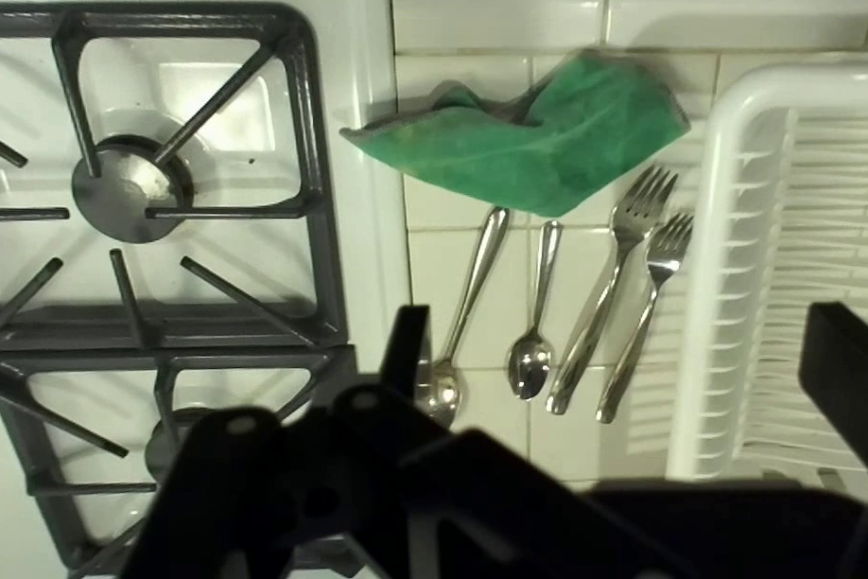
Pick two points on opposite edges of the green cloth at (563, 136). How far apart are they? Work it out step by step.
Real span ≈ 15.5 cm
Opposite edges: (410, 175), (678, 107)
Span in the image = √((678 − 410)² + (175 − 107)²) = 276 px
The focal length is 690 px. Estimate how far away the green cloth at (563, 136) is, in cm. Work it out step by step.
Distance = focal length × real span / span in the image = 690 × 15.5 / 276 = 38.8 cm
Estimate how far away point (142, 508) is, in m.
0.58
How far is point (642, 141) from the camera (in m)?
0.40
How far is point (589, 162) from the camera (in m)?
0.41
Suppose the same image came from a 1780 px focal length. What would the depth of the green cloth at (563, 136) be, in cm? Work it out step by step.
Distance = focal length × real span / span in the image = 1780 × 15.5 / 276 = 100.0 cm
